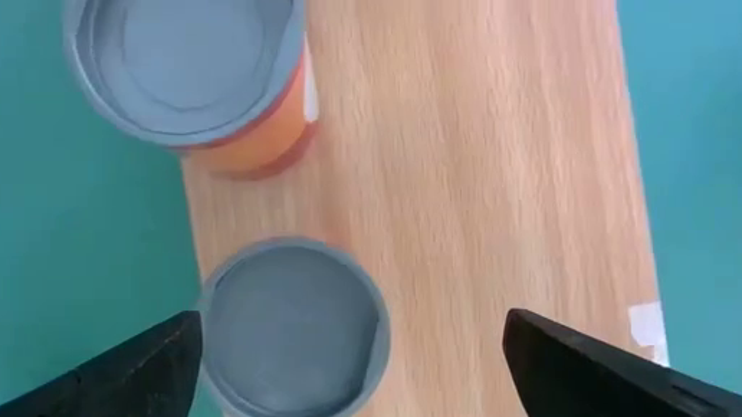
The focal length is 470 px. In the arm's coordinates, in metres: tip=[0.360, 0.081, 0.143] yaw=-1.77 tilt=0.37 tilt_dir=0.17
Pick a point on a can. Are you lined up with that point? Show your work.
Can: at (194, 71)
Going straight down, the gripper lands at: (373, 312)
Error right in the picture ≈ -0.050 m
Error up in the picture ≈ 0.071 m
Picture right, in the arm's axes = (cos(yaw), sin(yaw)) = (cos(-1.77), sin(-1.77)) = (-0.198, -0.980)
Picture up, in the arm's axes = (-sin(yaw), cos(yaw)) = (0.980, -0.198)
Move = error right · picture right + error up · picture up = -0.050 · (-0.198, -0.980) + 0.071 · (0.980, -0.198) = (0.079, 0.035) m
Target = tip + move = (0.360, 0.081) + (0.079, 0.035) = (0.439, 0.116) m
Distance to move = √(0.079² + 0.035²) = 0.086 m
Lined up (within 0.02 m)? 0.086 ≥ 0.02, so no
